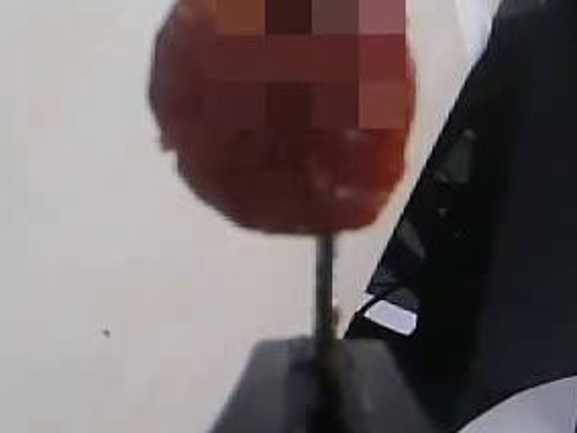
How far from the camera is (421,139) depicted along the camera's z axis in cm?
41.0

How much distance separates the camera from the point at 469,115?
46.7 cm

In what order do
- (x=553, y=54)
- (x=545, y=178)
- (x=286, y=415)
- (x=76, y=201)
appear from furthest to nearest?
(x=545, y=178), (x=553, y=54), (x=76, y=201), (x=286, y=415)

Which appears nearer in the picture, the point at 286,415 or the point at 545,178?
the point at 286,415

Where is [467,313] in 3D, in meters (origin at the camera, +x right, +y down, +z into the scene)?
(0.092, 0.049, 0.517)

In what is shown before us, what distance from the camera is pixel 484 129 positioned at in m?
0.47

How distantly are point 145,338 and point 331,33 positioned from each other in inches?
9.06

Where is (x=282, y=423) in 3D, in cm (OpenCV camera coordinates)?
(-0.1, 1.9, 9.5)

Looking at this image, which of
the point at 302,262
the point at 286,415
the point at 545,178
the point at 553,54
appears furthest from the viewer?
the point at 545,178

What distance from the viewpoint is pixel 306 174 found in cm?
10.2

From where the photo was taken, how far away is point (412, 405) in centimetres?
10.1

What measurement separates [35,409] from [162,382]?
43 millimetres

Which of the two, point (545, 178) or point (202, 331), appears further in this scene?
point (545, 178)

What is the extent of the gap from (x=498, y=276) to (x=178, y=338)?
22.4cm

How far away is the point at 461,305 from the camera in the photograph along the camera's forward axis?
0.52 m

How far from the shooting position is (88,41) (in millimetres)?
303

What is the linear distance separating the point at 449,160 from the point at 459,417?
0.14 m

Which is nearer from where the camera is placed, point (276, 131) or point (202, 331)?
point (276, 131)

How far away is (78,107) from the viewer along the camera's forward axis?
30.1 centimetres

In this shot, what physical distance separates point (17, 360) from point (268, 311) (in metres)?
0.09

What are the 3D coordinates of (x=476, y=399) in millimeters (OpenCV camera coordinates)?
(100, 96, 539)

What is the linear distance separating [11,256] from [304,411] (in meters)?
0.20

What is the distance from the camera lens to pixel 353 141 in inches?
3.97
